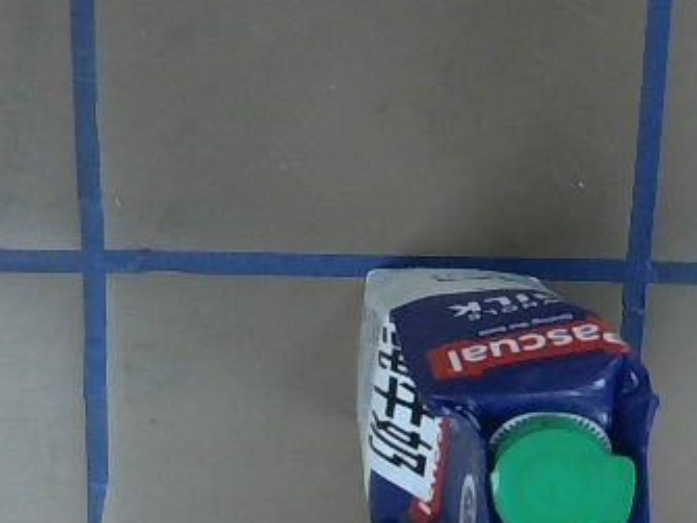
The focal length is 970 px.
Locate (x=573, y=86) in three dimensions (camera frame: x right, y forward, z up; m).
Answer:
(0.094, 0.415, 0.072)

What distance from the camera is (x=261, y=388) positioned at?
43.0 cm

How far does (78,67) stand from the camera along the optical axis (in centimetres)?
41.1

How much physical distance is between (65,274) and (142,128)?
0.236ft

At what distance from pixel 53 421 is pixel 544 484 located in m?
0.265

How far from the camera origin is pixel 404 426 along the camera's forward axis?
0.305 metres

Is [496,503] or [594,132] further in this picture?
[594,132]

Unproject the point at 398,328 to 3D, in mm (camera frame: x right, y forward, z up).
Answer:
(16, 301, -21)

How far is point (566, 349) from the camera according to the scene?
25.7cm

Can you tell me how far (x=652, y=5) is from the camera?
411 millimetres

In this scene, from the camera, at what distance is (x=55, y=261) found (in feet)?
1.381

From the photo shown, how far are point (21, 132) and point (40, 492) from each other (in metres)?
0.162

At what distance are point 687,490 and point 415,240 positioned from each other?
0.171m

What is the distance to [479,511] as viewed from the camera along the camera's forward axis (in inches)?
9.50

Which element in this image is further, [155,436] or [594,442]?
[155,436]

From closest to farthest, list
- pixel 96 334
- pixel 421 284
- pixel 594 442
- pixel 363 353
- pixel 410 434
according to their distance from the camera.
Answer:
pixel 594 442 < pixel 410 434 < pixel 421 284 < pixel 363 353 < pixel 96 334

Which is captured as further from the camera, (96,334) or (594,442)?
(96,334)

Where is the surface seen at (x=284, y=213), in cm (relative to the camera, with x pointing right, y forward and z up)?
(-2.8, 42.0, 2.0)

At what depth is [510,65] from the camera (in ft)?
1.356

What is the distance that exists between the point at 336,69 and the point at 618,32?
11.8cm

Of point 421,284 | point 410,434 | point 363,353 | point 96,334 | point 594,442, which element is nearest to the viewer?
point 594,442

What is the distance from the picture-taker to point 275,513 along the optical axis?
17.24 inches

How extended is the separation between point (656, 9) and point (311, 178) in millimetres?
157
